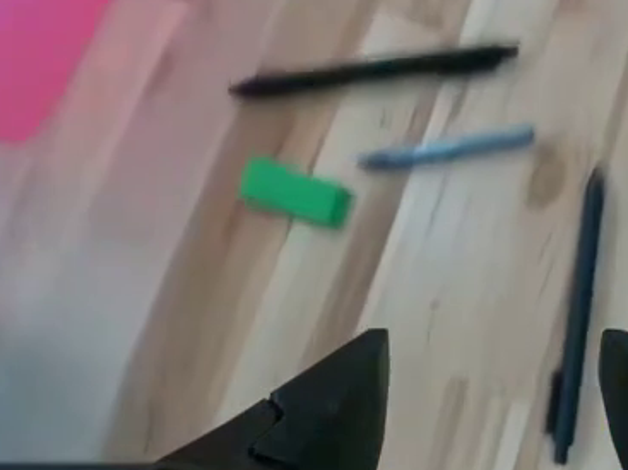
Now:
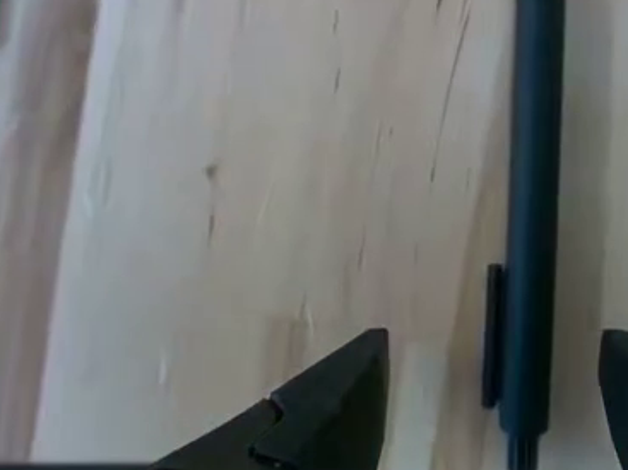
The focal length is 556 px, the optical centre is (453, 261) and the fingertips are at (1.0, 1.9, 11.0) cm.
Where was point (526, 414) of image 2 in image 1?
[566, 432]
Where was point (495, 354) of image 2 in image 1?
[554, 402]
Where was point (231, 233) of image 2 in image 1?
[439, 336]
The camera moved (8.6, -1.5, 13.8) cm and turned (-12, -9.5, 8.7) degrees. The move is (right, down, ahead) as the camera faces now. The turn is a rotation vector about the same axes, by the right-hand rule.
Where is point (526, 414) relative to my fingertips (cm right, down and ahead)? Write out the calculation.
In image 1: (566, 432)
Lens distortion: small
With the camera's turn undone = (566, 432) rotated by (12, 9.5, -8.7) degrees = (676, 290)
Parallax in x = 676 - 526 = 150 px
Pixels from centre = 676 - 453 = 223 px
Depth = (focal length * move right - pixels from centre * move ahead) / parallax = (556 * 8.6 - 223 * 13.8) / 150 = (4781.6 - 3077.4) / 150 = 1704.2 / 150 = 11.4 cm
Right of the camera = (x - centre x) * depth / focal length = (526 - 453) * 11.4 / 556 = 1.5 cm
Down from the camera = (y - centre y) * depth / focal length = (414 - 261) * 11.4 / 556 = 3.1 cm
From the fingertips = (right, down, depth) - fingertips = (1.5, 3.1, 11.4) - (1.0, 1.9, 11.0) = (0.5, 1.2, 0.4) cm
Between the fingers? maybe
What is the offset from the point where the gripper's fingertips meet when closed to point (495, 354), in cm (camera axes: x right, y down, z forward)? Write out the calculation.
In image 1: (554, 402)
Lens distortion: small
With the camera's turn undone = (554, 402) rotated by (12, 9.5, -8.7) degrees = (661, 262)
Parallax in x = 661 - 495 = 166 px
Pixels from centre = 661 - 453 = 208 px
Depth = (focal length * move right - pixels from centre * move ahead) / parallax = (556 * 8.6 - 208 * 13.8) / 166 = (4781.6 - 2870.4) / 166 = 1911.2 / 166 = 11.5 cm
Right of the camera = (x - centre x) * depth / focal length = (495 - 453) * 11.5 / 556 = 0.9 cm
Down from the camera = (y - centre y) * depth / focal length = (354 - 261) * 11.5 / 556 = 1.9 cm
From the fingertips = (right, down, depth) - fingertips = (0.9, 1.9, 11.5) - (1.0, 1.9, 11.0) = (-0.1, 0.0, 0.5) cm
Between the fingers? maybe
